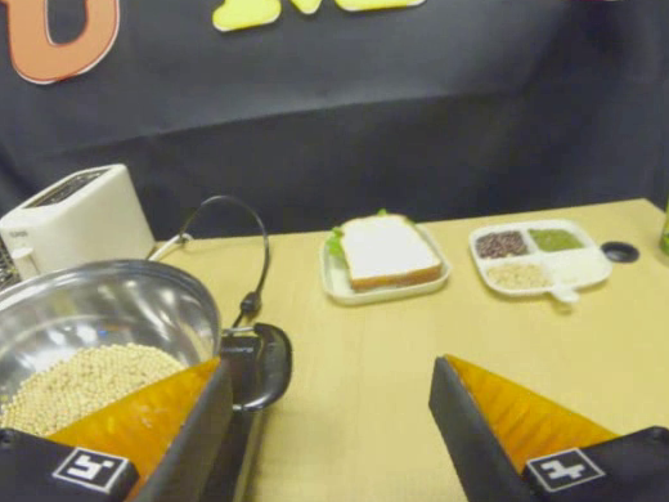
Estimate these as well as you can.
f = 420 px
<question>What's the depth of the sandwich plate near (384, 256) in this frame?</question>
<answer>483 millimeters</answer>
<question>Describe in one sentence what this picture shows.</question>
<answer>A two-fingered gripper reaches over a light wooden table holding a metal bowl of pale beans or grains, a white toaster, a sandwich on a plate and a divided dish of seeds or grains.</answer>
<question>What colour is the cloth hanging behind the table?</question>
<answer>Black or very dark</answer>
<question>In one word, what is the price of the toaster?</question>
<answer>Unknown</answer>
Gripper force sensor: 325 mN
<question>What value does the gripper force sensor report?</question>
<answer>The gripper force sensor reports 325 mN.</answer>
